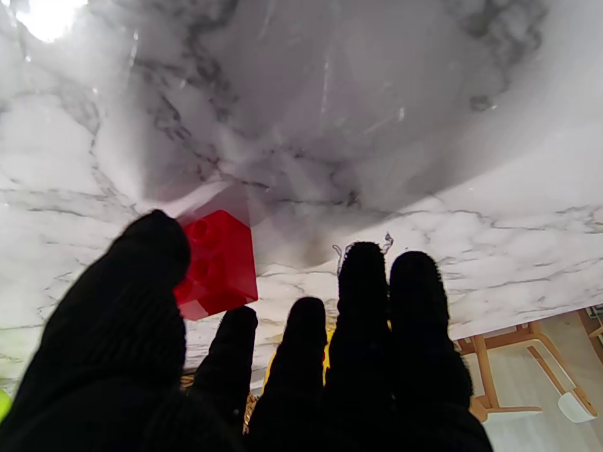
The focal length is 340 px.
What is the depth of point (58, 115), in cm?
8.5
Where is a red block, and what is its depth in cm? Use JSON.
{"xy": [217, 289], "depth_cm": 11.0}
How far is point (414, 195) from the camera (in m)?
0.136
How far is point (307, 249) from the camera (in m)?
0.165
